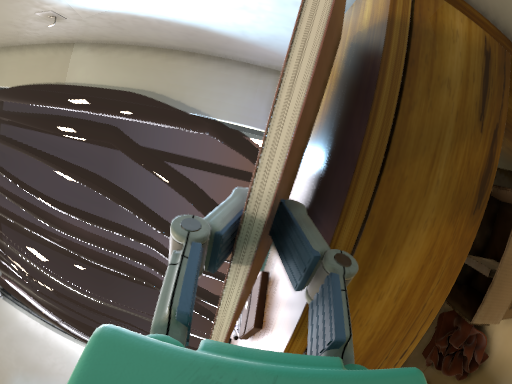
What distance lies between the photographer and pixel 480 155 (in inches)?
6.03

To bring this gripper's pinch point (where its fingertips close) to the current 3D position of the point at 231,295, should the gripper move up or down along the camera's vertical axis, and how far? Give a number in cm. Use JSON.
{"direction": "down", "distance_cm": 3.6}

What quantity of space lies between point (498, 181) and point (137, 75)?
1.183 m

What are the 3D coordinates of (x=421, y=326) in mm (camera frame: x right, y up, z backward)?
(161, -131, -189)

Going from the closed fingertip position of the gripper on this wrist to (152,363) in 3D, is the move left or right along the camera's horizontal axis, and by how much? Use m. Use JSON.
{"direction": "left", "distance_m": 0.021}

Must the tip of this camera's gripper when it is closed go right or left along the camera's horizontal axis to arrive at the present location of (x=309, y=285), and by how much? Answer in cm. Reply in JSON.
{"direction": "right", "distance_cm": 1.8}

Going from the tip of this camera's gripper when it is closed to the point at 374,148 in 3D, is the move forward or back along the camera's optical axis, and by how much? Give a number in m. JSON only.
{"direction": "forward", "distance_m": 0.025}

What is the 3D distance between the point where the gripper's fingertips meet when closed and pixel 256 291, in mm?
246

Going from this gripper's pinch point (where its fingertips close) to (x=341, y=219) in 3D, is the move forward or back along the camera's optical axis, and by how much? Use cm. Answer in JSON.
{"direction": "forward", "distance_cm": 3.5}

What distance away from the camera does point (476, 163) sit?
155mm

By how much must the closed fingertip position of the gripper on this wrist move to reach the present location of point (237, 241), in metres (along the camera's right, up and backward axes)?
(-0.012, -0.005, 0.021)

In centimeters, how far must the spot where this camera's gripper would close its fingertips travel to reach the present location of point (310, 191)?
13.1

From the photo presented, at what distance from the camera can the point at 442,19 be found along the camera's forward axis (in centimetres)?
12.9

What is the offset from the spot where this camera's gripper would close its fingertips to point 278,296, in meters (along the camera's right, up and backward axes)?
(0.020, -0.097, -0.135)

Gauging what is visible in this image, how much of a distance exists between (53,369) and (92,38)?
121.7 cm

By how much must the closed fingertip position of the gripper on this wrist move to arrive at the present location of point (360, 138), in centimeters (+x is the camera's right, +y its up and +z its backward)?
(6.4, 5.0, -2.9)

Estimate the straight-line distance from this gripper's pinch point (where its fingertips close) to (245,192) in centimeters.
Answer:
1.8

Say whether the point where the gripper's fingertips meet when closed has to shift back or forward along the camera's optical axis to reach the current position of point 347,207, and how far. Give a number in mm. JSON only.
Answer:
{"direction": "forward", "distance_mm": 34}

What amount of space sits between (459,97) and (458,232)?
11.0 cm

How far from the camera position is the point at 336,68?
243mm
